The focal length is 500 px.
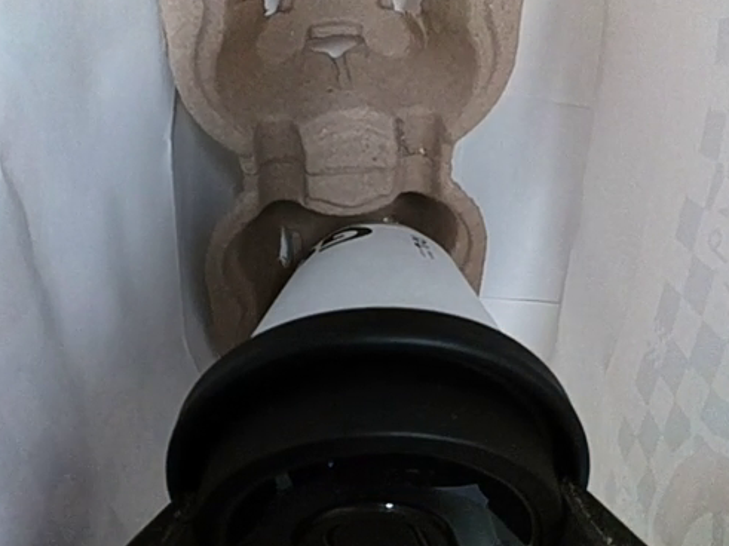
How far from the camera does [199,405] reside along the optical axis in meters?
0.083

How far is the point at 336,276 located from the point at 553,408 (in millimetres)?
59

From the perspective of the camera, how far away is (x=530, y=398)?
8.3 centimetres

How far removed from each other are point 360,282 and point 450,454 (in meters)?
0.048

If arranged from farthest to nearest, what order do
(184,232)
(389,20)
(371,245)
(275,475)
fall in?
(184,232) > (389,20) > (371,245) > (275,475)

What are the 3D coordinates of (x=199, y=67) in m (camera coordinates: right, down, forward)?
(-0.061, -0.075, 0.169)

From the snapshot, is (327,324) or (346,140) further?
(346,140)

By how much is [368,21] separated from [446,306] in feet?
0.386

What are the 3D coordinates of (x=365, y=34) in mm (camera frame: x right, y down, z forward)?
(0, -86, 169)

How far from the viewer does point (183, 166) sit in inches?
7.73

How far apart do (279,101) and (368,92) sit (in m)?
0.033

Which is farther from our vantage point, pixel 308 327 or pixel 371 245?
pixel 371 245

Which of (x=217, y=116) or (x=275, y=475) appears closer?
(x=275, y=475)

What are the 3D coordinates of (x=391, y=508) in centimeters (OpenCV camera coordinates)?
(0.4, 3.8, 7.6)

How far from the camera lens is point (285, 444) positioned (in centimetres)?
7.1

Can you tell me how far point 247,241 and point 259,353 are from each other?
125mm

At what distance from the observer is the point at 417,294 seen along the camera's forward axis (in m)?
0.104

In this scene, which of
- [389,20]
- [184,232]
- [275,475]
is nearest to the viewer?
[275,475]

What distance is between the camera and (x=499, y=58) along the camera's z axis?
0.531 feet

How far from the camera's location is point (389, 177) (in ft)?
0.602

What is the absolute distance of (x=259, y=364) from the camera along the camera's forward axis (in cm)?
8.0

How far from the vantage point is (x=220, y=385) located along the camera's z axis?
0.268 ft

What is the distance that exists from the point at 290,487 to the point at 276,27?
0.521ft
